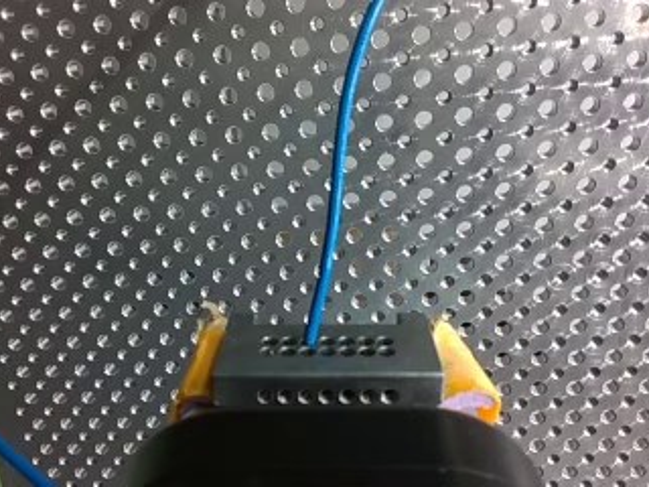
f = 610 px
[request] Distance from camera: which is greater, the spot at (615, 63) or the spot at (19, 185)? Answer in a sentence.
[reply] The spot at (19, 185) sits farther back.
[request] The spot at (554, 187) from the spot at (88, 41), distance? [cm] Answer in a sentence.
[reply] I get 25.2 cm.
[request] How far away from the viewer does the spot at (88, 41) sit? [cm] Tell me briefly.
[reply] Estimated at 31.7 cm.
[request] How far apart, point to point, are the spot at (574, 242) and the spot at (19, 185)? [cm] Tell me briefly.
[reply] Straight line: 30.9 cm.
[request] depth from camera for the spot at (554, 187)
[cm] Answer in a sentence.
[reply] It's 31.8 cm away.
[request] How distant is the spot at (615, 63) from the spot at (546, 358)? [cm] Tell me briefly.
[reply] Straight line: 16.1 cm.
